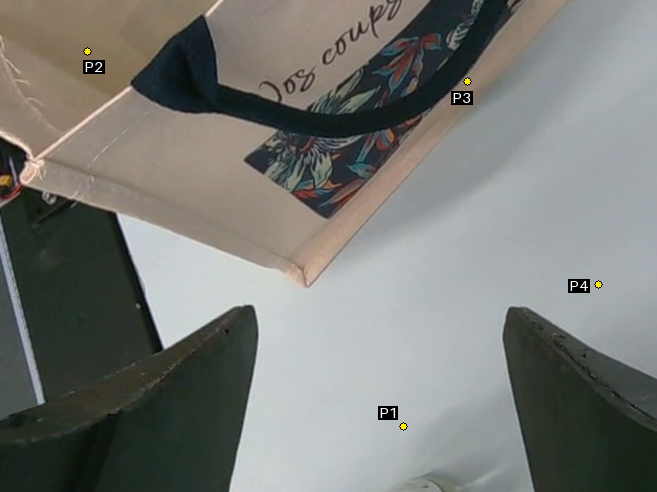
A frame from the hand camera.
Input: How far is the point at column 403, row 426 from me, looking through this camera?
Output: 15.6 inches
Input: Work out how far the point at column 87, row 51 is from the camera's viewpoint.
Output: 13.7 inches
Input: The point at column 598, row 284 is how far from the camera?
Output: 14.3 inches
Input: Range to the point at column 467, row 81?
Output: 16.4 inches
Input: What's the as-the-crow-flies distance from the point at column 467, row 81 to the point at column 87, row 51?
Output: 10.2 inches
